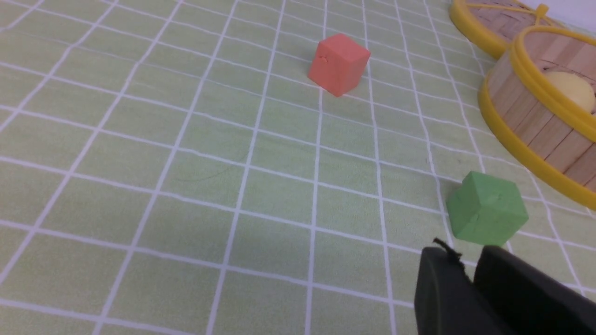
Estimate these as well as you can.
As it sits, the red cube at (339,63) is four centimetres tall.
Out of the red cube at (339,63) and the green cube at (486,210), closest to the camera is the green cube.
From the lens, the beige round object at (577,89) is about thirty-seven centimetres away.
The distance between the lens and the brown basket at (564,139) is thirty-five centimetres.
